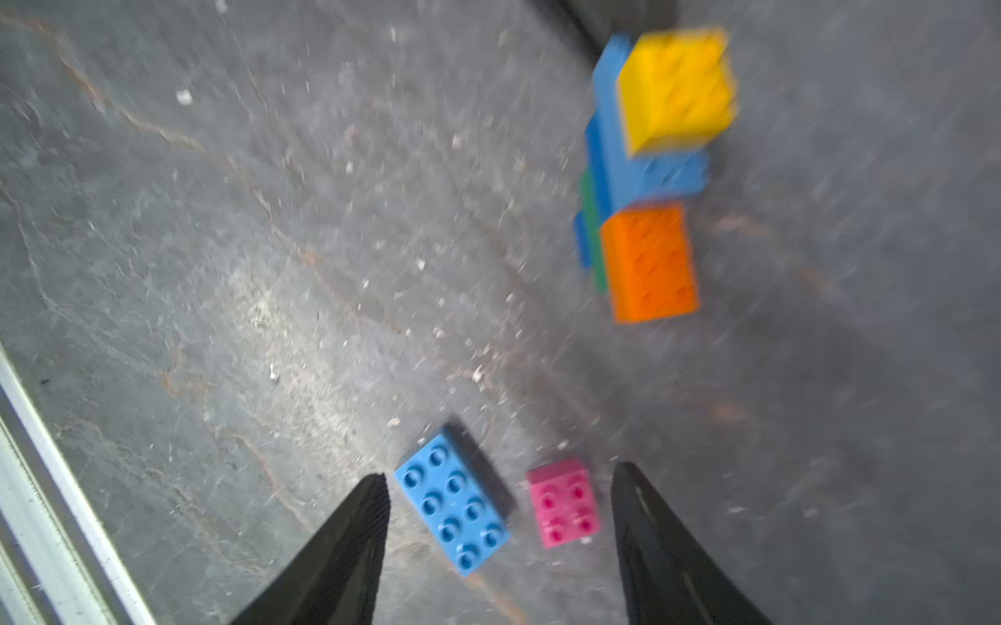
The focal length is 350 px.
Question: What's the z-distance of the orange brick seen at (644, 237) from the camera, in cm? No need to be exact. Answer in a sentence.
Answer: The camera is separated from the orange brick seen at (644, 237) by 16 cm.

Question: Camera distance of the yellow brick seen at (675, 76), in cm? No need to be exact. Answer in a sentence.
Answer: The distance from the camera to the yellow brick seen at (675, 76) is 13 cm.

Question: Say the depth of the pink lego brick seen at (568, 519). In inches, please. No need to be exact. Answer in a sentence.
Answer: The range from the camera to the pink lego brick seen at (568, 519) is 7 in.

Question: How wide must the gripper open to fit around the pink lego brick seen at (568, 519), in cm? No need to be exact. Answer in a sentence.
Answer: From the image, the width of the pink lego brick seen at (568, 519) is estimated at 3 cm.

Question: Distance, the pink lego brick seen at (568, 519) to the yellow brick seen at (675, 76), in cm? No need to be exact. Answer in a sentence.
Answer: Taking depth into account, the pink lego brick seen at (568, 519) and the yellow brick seen at (675, 76) are 20 cm apart.

